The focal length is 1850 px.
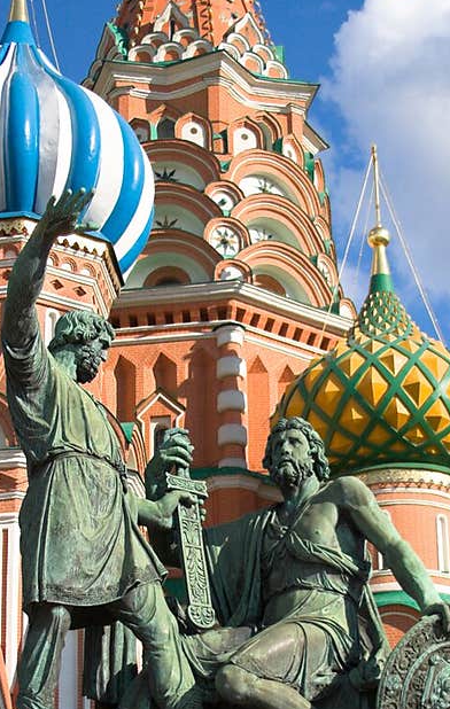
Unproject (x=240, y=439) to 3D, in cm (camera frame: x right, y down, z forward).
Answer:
(26, 144, 3111)

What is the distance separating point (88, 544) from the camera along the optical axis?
8.34 meters

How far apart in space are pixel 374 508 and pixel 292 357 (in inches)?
963

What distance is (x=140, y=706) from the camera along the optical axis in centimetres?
836

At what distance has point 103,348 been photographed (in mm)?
9310

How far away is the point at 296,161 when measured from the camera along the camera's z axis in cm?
3730

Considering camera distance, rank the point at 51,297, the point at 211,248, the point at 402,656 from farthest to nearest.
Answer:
the point at 211,248 > the point at 51,297 > the point at 402,656

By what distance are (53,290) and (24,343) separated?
1928 centimetres

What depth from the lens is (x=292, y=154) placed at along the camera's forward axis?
37.4m

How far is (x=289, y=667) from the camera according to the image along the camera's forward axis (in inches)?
326

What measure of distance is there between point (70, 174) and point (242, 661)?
20266mm

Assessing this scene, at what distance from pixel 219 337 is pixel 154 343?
1.23 metres

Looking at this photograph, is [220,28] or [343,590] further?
[220,28]

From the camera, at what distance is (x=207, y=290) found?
32.5m

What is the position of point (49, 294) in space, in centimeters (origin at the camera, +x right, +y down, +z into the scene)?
(-259, -89, 2749)

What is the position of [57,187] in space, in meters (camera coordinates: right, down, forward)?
(-2.49, -2.48, 27.78)

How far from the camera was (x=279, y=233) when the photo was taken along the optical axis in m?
35.6

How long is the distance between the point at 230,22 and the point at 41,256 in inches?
1205

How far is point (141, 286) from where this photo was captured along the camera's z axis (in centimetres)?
3374

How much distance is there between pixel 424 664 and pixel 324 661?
454mm

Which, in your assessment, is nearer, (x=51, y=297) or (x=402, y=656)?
(x=402, y=656)

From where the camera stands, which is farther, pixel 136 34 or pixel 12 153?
pixel 136 34

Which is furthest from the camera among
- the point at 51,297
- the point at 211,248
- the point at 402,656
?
the point at 211,248
